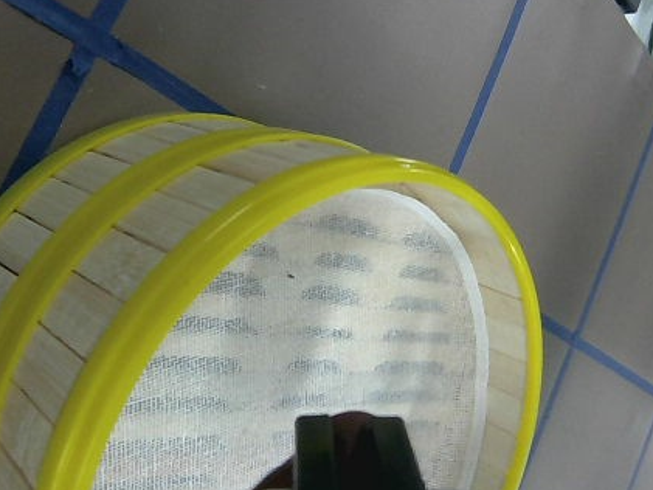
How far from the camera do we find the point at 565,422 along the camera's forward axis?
2.063 ft

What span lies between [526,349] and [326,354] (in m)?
0.096

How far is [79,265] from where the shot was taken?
215 millimetres

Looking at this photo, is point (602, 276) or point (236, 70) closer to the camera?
point (236, 70)

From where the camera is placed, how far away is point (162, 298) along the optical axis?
0.615ft

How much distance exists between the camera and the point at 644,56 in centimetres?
58.5

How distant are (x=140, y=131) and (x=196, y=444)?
0.121 meters

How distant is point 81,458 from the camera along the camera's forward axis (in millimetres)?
184

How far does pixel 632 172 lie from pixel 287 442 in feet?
1.484

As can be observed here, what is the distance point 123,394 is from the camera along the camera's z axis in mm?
185

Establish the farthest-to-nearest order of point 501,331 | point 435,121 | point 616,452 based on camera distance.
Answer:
1. point 616,452
2. point 435,121
3. point 501,331

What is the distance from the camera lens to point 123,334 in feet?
0.607

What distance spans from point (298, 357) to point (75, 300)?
96mm

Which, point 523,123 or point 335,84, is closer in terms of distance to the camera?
point 335,84

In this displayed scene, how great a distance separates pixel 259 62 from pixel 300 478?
0.238 meters

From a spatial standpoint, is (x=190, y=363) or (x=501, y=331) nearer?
(x=190, y=363)

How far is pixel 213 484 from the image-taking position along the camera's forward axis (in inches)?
10.17

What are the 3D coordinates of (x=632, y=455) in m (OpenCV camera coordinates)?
(0.306, 0.210, 0.746)

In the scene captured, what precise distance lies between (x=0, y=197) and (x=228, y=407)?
0.378 ft

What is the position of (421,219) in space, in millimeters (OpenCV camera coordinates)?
(39, -11, 295)

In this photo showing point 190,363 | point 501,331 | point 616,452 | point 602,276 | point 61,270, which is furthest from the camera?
point 616,452

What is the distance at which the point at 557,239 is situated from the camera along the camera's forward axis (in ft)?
1.817

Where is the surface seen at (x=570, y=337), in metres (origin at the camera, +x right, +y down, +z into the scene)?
(0.199, 0.075, 0.602)
